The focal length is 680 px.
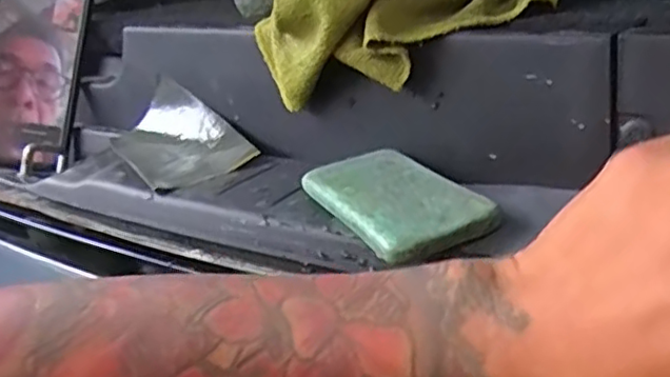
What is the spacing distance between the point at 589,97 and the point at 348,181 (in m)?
0.125

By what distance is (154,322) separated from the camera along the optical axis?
0.727 feet

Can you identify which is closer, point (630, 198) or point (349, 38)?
point (630, 198)

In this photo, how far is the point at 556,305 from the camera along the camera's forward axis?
0.202 metres

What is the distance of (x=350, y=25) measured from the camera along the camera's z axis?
375 millimetres

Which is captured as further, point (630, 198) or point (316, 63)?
point (316, 63)

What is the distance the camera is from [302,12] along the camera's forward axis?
387mm

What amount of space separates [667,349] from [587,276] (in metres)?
0.030

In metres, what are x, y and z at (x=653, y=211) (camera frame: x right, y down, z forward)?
(0.093, 0.007, 0.198)

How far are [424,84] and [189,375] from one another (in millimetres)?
218

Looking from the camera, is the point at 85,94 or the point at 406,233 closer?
the point at 406,233

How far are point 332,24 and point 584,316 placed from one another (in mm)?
230

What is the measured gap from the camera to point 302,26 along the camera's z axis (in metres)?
0.391

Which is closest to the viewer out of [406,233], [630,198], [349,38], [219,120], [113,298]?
[630,198]

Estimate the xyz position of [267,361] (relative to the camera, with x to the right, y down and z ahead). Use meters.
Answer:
(-0.021, 0.055, 0.215)

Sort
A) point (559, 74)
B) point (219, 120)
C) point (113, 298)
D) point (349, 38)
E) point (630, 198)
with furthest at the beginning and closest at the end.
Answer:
point (219, 120), point (349, 38), point (559, 74), point (113, 298), point (630, 198)

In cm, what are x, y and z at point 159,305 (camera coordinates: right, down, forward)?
(-5.8, 3.9, 22.7)

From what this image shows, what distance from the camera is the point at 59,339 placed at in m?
0.221

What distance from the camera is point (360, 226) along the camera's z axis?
31.3 cm

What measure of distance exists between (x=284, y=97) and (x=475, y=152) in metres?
0.122

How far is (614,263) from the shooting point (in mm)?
197

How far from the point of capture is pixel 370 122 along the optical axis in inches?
15.59

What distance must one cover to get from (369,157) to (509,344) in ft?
0.629
